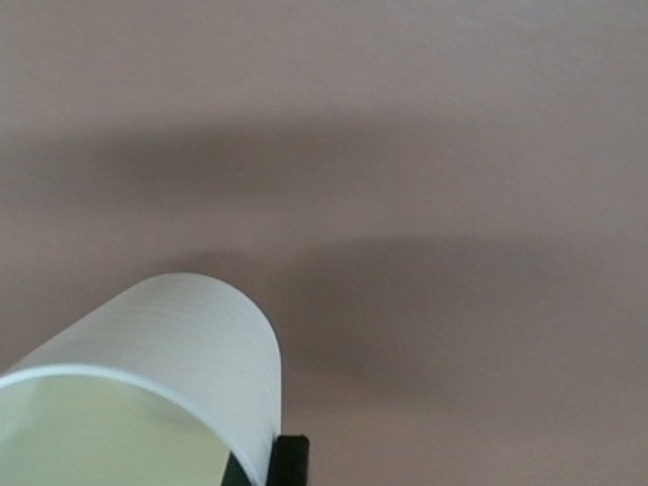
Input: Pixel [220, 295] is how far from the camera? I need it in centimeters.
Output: 19.3 cm
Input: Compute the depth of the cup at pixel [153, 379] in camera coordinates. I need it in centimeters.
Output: 12.7 cm
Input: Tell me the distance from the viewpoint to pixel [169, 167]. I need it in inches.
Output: 9.8 in
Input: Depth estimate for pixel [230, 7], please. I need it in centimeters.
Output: 23.2 cm
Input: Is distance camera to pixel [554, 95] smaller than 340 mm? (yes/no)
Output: yes
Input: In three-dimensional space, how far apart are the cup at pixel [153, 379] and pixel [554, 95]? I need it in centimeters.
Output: 16.9 cm
